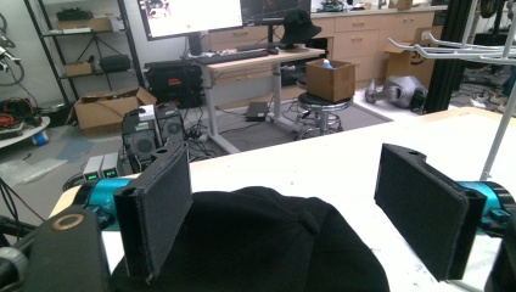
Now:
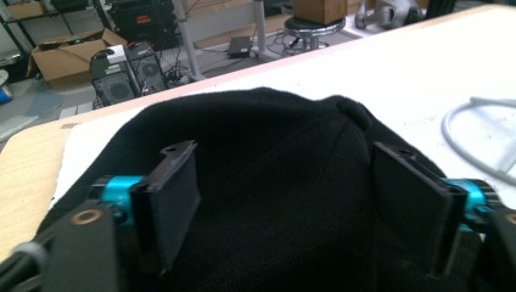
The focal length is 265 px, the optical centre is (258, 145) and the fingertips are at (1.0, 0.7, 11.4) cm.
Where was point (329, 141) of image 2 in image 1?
[287, 243]
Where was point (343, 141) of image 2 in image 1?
[294, 244]
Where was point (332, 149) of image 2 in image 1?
[288, 248]
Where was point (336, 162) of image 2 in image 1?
[288, 258]
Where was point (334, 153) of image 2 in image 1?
[288, 251]
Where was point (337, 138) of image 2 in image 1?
[292, 241]
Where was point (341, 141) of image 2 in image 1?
[293, 244]
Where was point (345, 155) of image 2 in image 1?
[294, 253]
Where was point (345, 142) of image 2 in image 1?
[295, 245]
